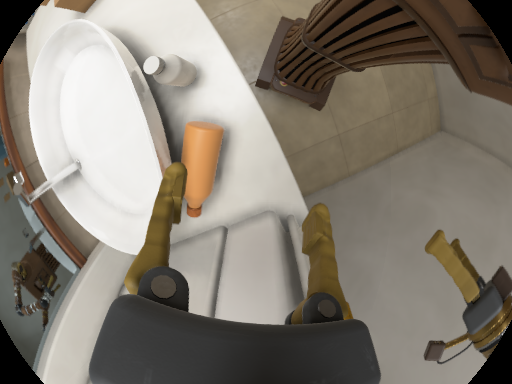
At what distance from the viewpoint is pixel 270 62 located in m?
0.827

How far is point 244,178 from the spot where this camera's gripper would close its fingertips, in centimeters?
25.8

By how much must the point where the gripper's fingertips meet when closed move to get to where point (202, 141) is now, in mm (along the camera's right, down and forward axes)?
(-85, -90, 138)

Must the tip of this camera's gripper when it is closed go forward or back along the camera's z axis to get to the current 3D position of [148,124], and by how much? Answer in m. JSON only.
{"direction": "forward", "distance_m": 0.077}

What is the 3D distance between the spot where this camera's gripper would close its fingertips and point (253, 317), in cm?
20.5

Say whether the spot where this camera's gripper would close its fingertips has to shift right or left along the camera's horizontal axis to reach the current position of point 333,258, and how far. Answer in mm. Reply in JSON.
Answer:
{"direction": "right", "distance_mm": 51}

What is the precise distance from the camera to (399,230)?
2.406 ft

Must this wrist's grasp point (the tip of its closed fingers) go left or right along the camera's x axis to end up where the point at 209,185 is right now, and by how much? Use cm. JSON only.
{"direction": "left", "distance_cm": 8.8}

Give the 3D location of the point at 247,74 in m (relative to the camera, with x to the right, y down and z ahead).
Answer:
(-0.057, -0.787, 0.969)

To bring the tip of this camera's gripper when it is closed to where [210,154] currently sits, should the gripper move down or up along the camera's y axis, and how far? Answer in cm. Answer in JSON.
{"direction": "up", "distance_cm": 7.1}

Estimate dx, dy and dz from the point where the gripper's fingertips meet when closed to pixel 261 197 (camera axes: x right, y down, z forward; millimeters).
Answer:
(18, 9, 280)

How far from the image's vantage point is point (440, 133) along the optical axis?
101.4cm

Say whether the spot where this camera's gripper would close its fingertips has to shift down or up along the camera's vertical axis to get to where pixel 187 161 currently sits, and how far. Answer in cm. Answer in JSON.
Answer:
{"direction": "up", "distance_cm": 6.0}

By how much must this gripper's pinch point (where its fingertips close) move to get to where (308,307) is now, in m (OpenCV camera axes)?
(0.026, 0.042, -0.079)

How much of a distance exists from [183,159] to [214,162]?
0.196ft

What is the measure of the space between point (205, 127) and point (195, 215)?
203 mm

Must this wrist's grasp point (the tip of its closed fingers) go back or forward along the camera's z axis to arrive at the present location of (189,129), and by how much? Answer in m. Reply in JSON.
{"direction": "forward", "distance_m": 0.130}

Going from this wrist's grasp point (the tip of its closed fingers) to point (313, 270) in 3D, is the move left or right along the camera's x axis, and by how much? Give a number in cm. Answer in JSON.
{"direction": "right", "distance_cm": 3.9}

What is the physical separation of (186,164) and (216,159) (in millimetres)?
58

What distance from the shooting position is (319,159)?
128.0 centimetres
